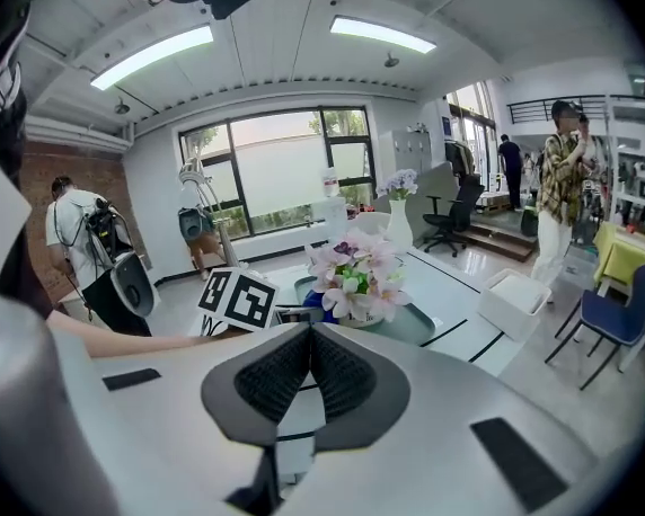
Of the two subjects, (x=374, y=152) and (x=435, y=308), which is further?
(x=374, y=152)

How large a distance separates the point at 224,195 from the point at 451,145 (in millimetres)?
4678

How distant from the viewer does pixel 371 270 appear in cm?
26.2

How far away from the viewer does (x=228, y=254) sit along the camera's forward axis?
0.514 m

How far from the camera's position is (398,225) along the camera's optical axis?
584mm

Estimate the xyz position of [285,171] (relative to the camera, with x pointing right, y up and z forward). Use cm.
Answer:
(-64.2, 151.2, 272.2)

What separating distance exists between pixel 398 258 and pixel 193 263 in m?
3.285

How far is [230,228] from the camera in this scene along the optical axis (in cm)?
282.2

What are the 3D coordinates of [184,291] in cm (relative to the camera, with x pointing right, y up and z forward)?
(-224.1, -58.9, 230.7)

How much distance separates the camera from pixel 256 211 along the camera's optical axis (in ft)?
9.309

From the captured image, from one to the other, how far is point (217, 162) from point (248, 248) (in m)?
1.612

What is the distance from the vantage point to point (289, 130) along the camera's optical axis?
2.479 m

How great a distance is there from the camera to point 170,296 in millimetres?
2182

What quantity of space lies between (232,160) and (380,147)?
2.635 m

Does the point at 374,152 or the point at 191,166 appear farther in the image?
the point at 374,152

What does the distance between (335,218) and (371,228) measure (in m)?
1.589

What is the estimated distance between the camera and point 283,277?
0.597 meters

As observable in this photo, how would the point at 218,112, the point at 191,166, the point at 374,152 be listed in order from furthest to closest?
the point at 374,152
the point at 218,112
the point at 191,166

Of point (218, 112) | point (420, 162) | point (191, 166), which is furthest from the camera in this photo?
point (420, 162)

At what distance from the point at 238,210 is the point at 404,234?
290.4 cm

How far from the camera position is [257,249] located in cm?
284.9

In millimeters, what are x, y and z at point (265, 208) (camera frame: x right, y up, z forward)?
(-1019, 870, 2862)

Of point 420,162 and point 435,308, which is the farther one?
point 420,162
